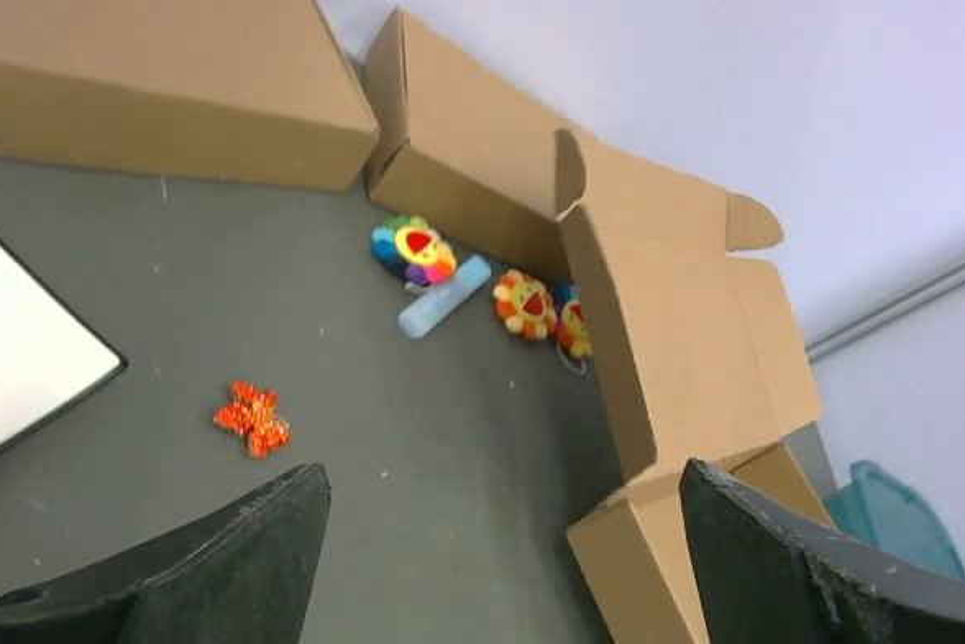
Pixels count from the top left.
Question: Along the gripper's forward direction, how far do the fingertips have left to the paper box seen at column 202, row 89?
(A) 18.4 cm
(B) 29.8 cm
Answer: (B) 29.8 cm

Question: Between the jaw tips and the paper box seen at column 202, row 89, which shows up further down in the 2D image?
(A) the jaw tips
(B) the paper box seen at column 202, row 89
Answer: (A) the jaw tips

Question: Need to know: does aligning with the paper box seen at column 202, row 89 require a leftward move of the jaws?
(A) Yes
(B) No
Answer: (A) Yes

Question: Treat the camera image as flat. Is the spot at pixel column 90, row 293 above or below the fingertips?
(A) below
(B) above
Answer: (B) above

